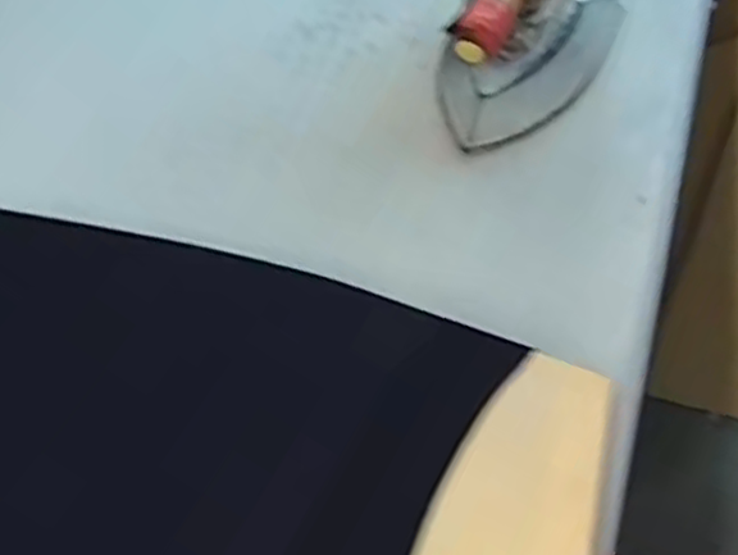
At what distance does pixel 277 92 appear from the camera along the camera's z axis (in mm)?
757

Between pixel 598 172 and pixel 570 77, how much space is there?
8.0 cm

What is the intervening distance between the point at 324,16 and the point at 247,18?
0.066m

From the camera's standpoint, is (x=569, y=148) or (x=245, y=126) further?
(x=245, y=126)

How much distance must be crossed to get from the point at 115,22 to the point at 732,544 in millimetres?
1319

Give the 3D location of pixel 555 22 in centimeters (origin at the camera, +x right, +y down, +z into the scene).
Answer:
(15.5, -21.2, 70.8)

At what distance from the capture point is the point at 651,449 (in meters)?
1.533

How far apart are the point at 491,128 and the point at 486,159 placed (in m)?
0.024

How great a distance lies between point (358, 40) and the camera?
766 millimetres

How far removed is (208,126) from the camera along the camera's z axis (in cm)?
76.3

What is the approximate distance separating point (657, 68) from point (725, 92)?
0.502m

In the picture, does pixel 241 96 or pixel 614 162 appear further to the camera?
pixel 241 96

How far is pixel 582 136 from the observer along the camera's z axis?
67.3cm

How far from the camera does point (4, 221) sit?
711mm

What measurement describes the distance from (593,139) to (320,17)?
10.53 inches

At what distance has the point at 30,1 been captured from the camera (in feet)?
2.620

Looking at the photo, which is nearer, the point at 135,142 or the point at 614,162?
the point at 614,162

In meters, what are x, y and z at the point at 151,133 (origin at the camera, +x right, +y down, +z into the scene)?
(-0.182, -0.123, 0.769)

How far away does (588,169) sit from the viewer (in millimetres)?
665

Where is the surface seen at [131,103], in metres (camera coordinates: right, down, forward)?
(-0.200, -0.150, 0.774)

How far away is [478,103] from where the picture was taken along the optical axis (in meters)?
0.683
